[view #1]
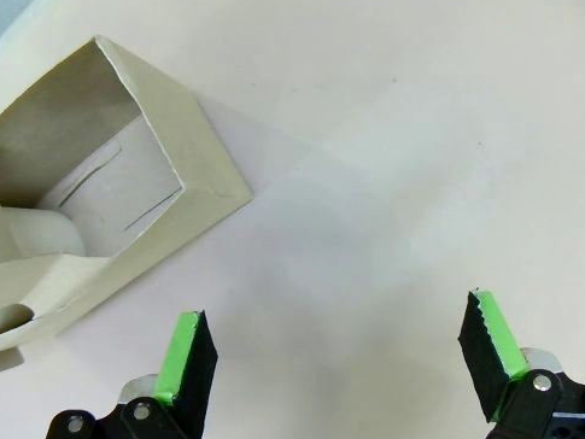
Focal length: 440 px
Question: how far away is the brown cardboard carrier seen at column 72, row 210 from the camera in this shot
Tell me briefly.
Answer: 26.9 centimeters.

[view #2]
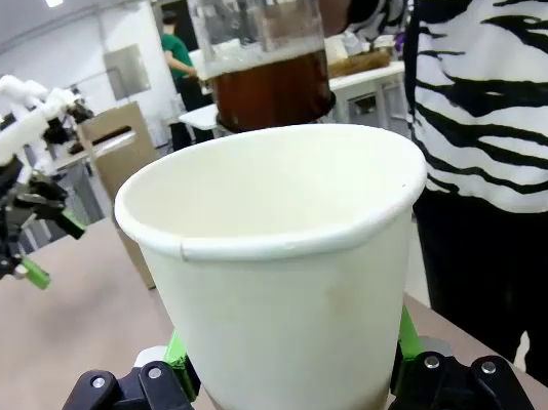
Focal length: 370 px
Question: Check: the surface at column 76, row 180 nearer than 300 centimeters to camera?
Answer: yes

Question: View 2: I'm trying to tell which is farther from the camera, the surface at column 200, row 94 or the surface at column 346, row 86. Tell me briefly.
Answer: The surface at column 200, row 94 is more distant.

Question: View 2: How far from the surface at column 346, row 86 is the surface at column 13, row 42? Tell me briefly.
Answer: Straight line: 578.0 centimeters.

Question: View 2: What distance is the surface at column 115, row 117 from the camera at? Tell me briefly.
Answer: Depth: 46.7 centimeters.

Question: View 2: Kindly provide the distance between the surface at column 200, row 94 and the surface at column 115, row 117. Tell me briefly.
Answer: I'd say 387.3 centimeters.

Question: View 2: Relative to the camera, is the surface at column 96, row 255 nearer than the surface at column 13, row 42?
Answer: yes

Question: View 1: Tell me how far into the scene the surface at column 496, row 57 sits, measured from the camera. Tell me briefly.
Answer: It's roughly 22.4 centimeters from the lens.

